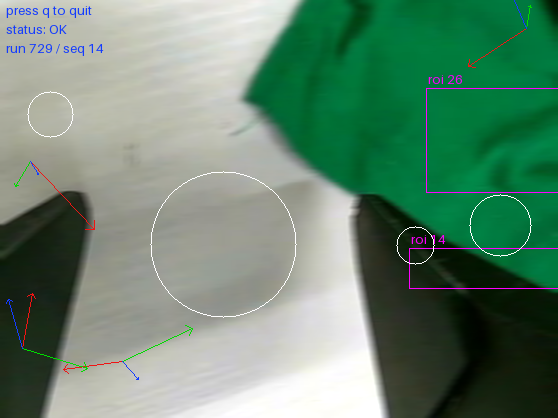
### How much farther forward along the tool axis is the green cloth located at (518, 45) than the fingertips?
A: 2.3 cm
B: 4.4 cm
B

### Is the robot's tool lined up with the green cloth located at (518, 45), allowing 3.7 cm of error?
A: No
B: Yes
A

